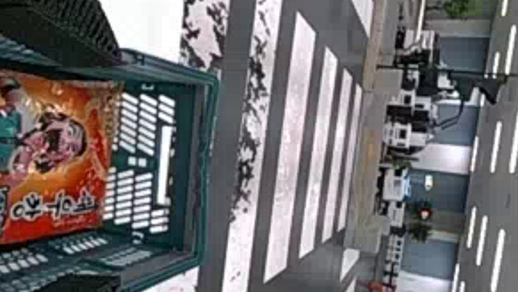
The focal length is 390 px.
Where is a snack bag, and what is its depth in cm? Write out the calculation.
Position in the image: (27, 125)
Edge pixels: (29, 75), (29, 239)
Span in the image = 239 - 75 = 164 px
Real span: about 15.2 cm
Depth = focal length * real span / span in the image = 390 * 15.2 / 164 = 36.1 cm
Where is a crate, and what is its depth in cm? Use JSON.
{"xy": [145, 248], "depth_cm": 42.3}
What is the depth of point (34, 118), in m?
0.335
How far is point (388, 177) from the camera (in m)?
8.756
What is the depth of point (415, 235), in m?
13.346
